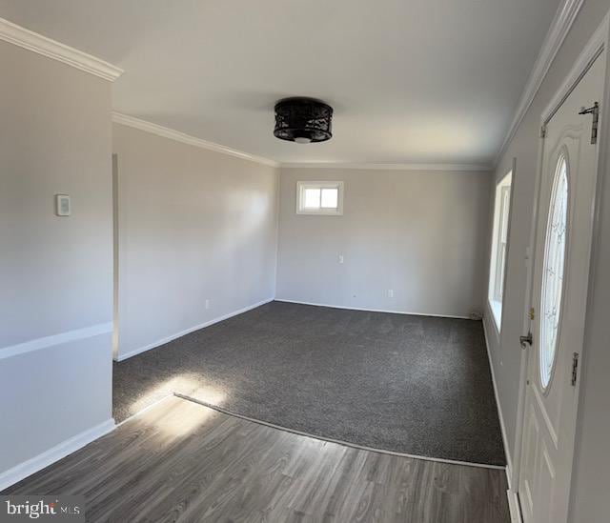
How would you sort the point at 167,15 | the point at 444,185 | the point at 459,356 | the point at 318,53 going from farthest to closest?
the point at 444,185, the point at 459,356, the point at 318,53, the point at 167,15

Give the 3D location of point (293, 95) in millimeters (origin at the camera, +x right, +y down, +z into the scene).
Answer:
(-88, -1221, 3004)

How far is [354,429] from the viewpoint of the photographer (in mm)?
2920

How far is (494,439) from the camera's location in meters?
2.80

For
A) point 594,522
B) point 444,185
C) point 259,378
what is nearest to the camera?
point 594,522

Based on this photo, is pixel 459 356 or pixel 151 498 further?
pixel 459 356

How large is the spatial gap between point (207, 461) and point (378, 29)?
8.46 ft

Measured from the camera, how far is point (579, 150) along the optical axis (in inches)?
53.9

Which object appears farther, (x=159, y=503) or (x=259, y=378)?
(x=259, y=378)

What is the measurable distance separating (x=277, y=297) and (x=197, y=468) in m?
4.95

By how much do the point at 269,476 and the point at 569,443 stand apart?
1675 mm

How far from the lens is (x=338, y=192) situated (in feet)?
22.5

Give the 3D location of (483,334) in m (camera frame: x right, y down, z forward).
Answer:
(2.42, 1.00, 5.54)

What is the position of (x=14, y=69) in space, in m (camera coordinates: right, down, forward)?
(-1.49, -0.99, 2.10)

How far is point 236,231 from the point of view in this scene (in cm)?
599

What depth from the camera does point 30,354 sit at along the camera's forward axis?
7.45 ft

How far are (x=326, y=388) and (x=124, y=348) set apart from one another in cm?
210

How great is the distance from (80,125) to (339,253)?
4.91 meters

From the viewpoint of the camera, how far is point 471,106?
10.1ft

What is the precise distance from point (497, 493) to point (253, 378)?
2167mm

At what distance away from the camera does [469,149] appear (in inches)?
191

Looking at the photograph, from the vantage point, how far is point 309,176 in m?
6.99

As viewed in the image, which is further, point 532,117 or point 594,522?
point 532,117
